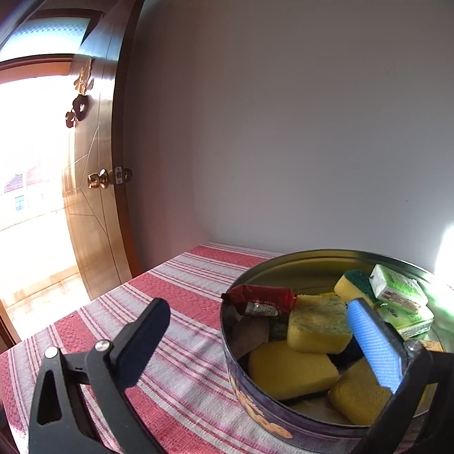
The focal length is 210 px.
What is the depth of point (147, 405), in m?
0.130
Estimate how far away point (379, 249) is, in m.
0.384
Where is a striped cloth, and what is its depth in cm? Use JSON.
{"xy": [183, 397], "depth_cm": 14.6}
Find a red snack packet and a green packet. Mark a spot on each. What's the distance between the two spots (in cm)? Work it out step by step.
Red snack packet: pixel (251, 300), depth ~ 18.7 cm
Green packet: pixel (408, 325), depth ~ 17.8 cm
Gap across the image ~ 17.6 cm
Depth gap = 18.7 - 17.8 = 0.9 cm
Distance = sqrt(gap across the image**2 + depth gap**2) = sqrt(17.6**2 + 0.9**2) = 17.6 cm
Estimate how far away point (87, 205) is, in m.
0.664
